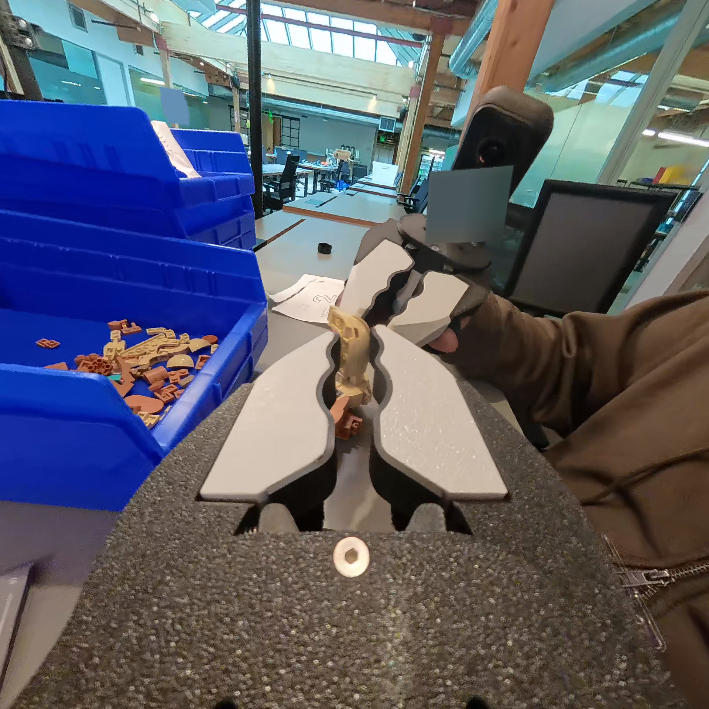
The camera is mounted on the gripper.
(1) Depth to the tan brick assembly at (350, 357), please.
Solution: Roughly 13.1 cm.
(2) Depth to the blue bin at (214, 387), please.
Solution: Roughly 20.8 cm.
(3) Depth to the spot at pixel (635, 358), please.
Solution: Roughly 32.3 cm.
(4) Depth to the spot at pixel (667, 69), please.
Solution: Roughly 194.5 cm.
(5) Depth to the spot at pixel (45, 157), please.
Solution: Roughly 27.0 cm.
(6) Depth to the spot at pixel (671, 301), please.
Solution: Roughly 31.5 cm.
